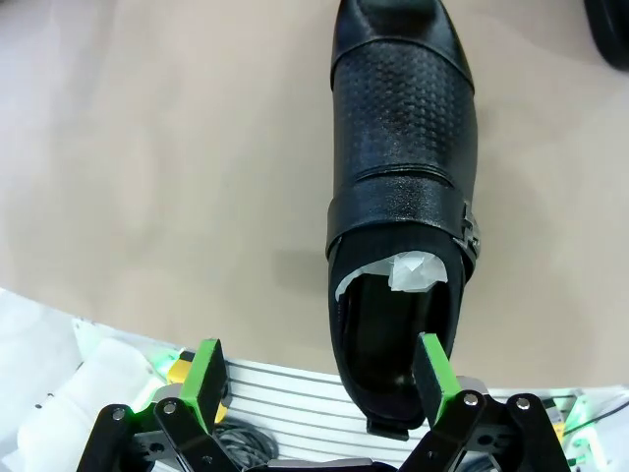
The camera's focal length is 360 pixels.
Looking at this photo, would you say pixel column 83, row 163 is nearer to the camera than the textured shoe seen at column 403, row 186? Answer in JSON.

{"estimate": false}

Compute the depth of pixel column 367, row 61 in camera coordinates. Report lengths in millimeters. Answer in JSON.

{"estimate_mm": 169}

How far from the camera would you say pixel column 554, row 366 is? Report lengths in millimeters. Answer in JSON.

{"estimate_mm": 244}

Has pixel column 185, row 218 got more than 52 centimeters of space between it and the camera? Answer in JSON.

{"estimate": false}

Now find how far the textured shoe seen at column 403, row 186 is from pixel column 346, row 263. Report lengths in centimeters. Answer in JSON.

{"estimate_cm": 4.2}

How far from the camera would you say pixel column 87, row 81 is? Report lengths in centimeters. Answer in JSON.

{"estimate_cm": 25.0}

